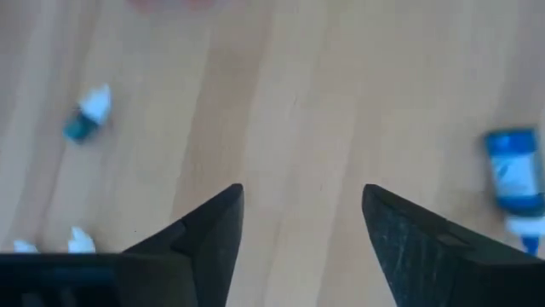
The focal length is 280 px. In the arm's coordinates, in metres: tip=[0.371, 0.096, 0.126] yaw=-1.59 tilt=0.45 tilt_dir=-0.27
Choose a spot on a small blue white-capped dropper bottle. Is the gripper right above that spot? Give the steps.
Small blue white-capped dropper bottle: at (512, 144)
Where the gripper would land: (265, 185)
Offset right in the picture ≈ 0.212 m
Offset up in the picture ≈ 0.036 m
Picture right, in the arm's axes = (cos(yaw), sin(yaw)) = (cos(-1.59), sin(-1.59)) = (-0.019, -1.000)
Picture up, in the arm's axes = (-sin(yaw), cos(yaw)) = (1.000, -0.019)
Move = offset right · picture right + offset up · picture up = 0.212 · (-0.019, -1.000) + 0.036 · (1.000, -0.019) = (0.032, -0.213) m
Target = tip + move = (0.371, 0.096) + (0.032, -0.213) = (0.403, -0.117) m
Length of the move = √(0.032² + (-0.213)²) = 0.215 m
Lined up (within 0.02 m)? 0.215 ≥ 0.02, so no
